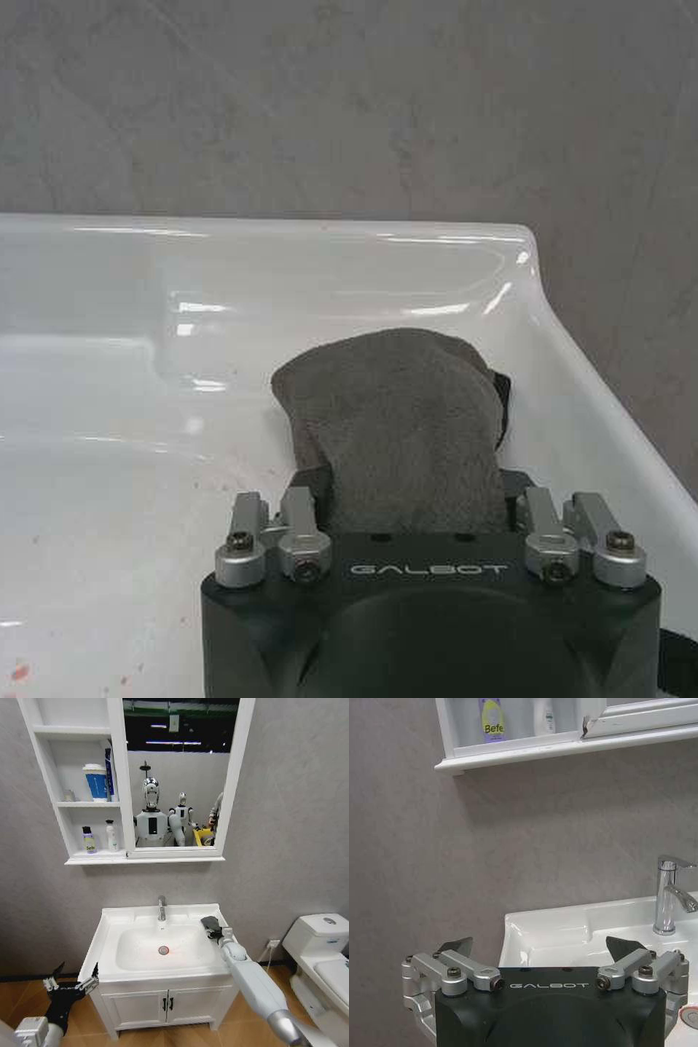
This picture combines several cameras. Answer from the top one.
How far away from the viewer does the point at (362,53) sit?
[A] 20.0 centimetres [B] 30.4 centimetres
[B] 30.4 centimetres
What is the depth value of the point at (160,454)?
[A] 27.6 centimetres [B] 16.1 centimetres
[A] 27.6 centimetres
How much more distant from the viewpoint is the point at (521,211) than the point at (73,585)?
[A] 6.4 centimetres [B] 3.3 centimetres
[A] 6.4 centimetres
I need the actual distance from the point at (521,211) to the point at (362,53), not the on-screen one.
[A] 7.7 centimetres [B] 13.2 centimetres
[B] 13.2 centimetres
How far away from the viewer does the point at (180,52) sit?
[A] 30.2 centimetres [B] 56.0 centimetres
[A] 30.2 centimetres
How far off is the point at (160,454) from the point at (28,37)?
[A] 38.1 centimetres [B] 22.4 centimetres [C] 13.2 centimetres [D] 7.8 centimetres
[B] 22.4 centimetres
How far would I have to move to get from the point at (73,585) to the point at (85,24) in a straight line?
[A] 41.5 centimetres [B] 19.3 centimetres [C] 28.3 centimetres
[C] 28.3 centimetres
